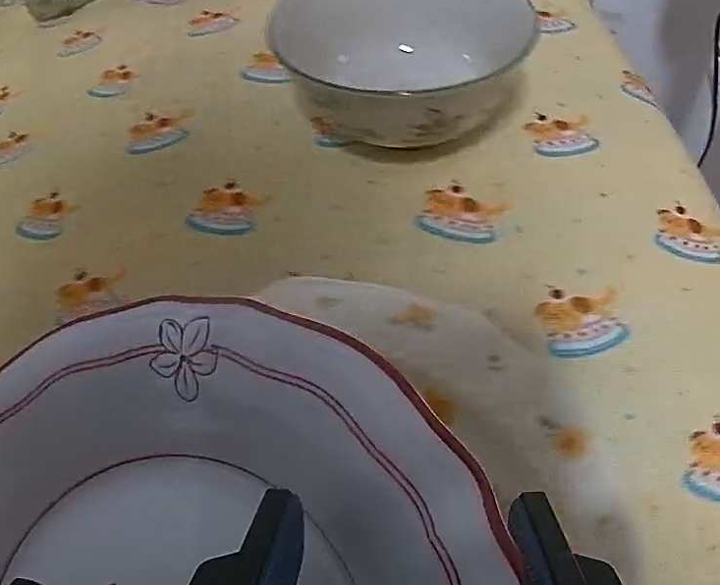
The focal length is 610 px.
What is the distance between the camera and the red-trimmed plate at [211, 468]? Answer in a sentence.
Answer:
The red-trimmed plate at [211, 468] sits about 14.3 centimeters away.
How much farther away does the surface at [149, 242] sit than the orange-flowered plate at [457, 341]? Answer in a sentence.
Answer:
It's 9.6 centimeters deeper.
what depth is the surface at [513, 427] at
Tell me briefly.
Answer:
About 18.5 centimeters from the camera.
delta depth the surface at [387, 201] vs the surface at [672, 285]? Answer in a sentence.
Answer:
It's 3.9 centimeters deeper.
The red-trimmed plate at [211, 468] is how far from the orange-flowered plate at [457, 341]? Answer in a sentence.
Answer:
The distance is about 9.2 centimeters.
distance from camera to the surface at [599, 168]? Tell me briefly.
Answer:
Around 29.2 centimeters.
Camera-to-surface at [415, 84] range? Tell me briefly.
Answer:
Depth: 30.5 centimeters.
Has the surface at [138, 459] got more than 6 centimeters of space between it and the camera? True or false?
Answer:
True.
